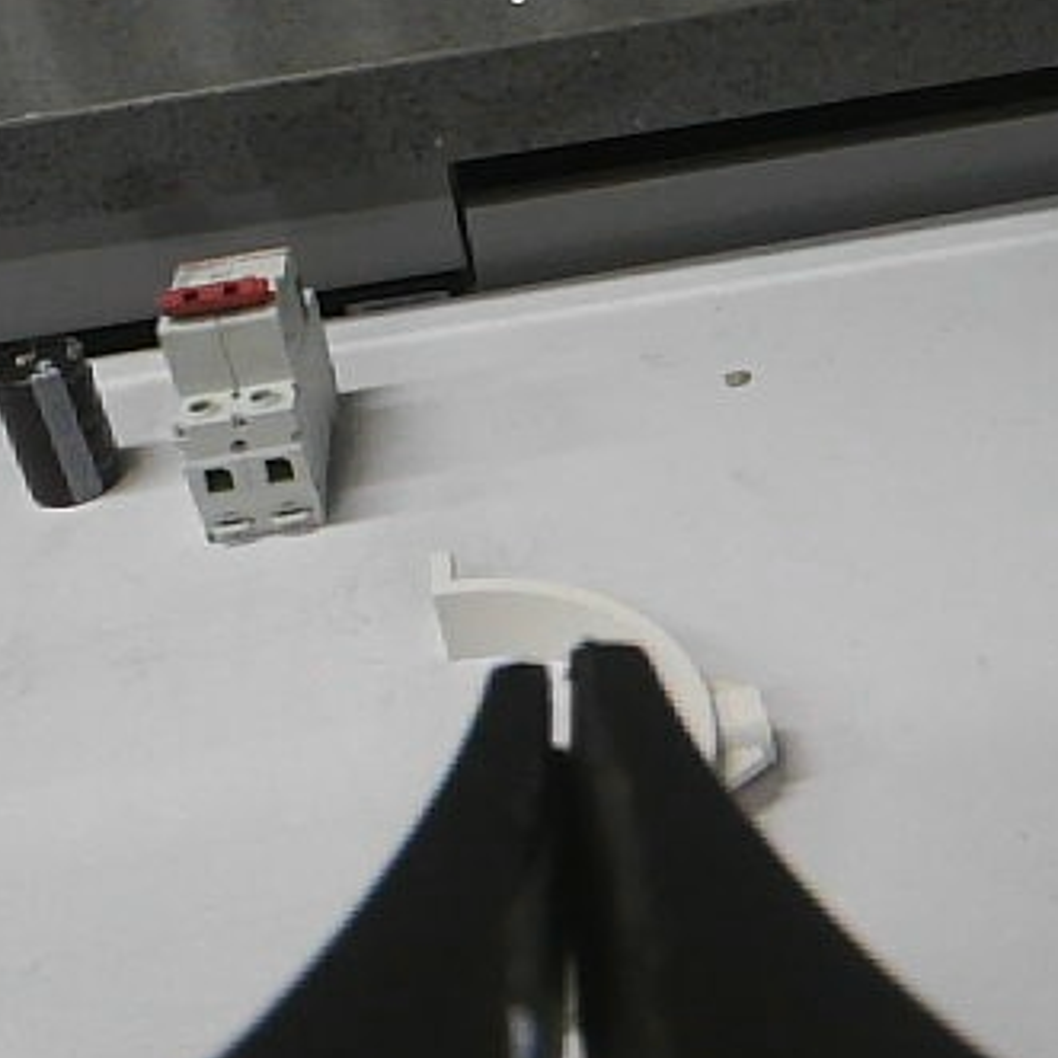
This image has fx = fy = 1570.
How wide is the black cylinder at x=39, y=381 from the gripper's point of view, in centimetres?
2.8 centimetres

